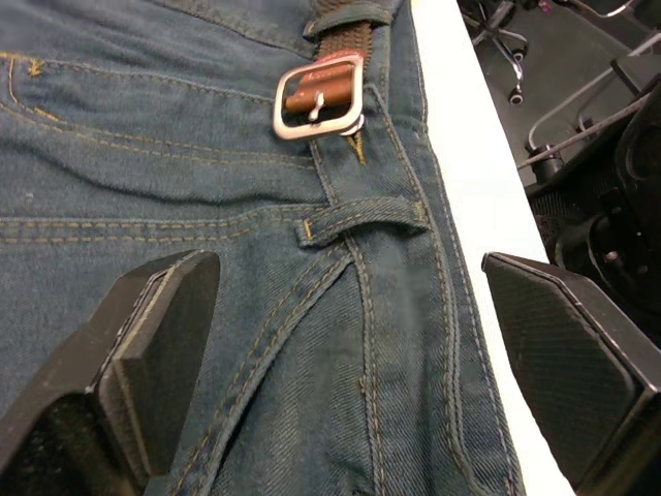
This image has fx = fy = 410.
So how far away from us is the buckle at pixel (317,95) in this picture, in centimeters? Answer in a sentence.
The distance between the lens and the buckle at pixel (317,95) is 18.3cm.
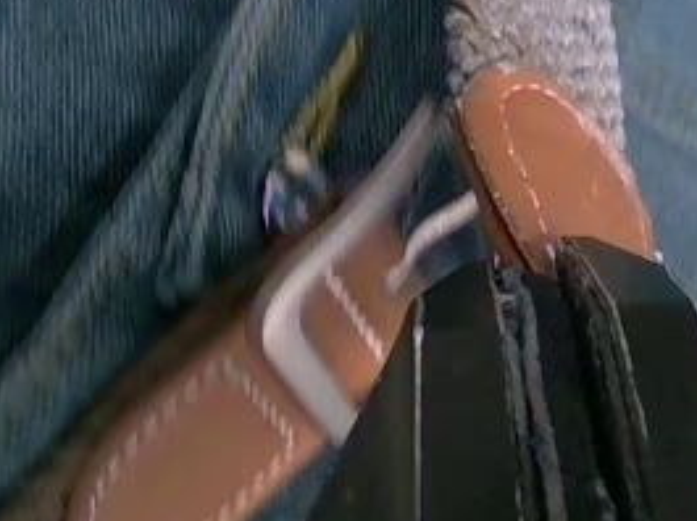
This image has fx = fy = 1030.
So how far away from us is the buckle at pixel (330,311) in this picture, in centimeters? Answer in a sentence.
The distance between the lens and the buckle at pixel (330,311) is 11.1cm.
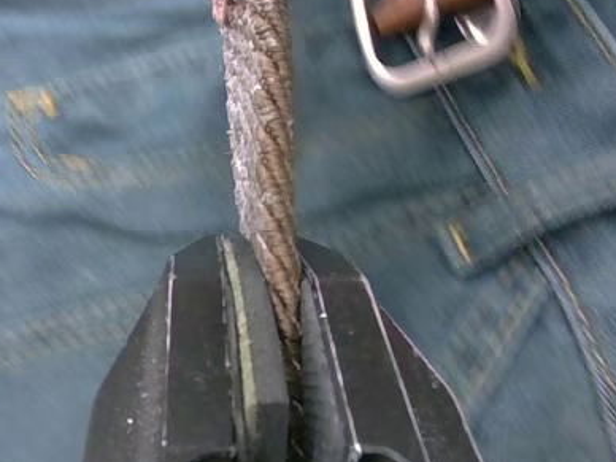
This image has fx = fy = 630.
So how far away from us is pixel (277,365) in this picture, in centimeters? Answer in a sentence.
The distance between the lens and pixel (277,365) is 6.6cm.
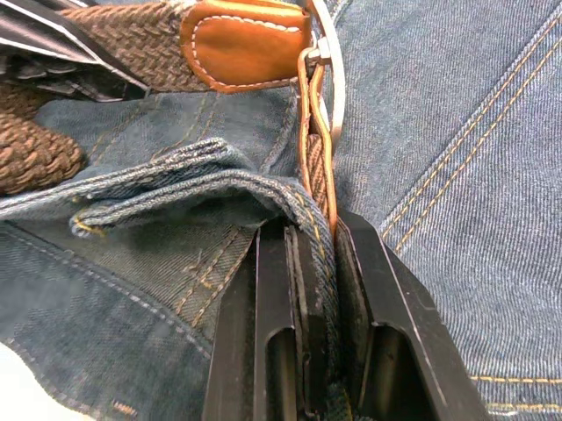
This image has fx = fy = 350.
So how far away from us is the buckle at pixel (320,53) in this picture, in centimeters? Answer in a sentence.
The distance between the lens and the buckle at pixel (320,53) is 9.2cm.
